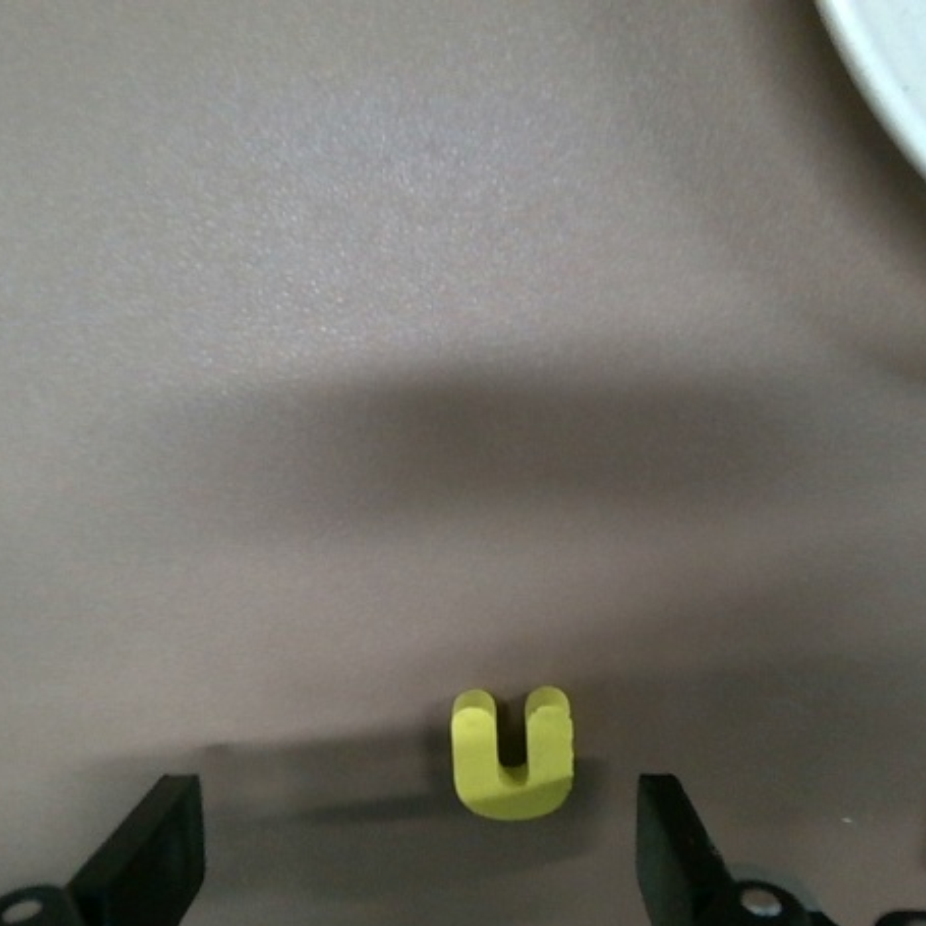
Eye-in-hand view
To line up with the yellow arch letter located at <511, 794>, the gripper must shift right.
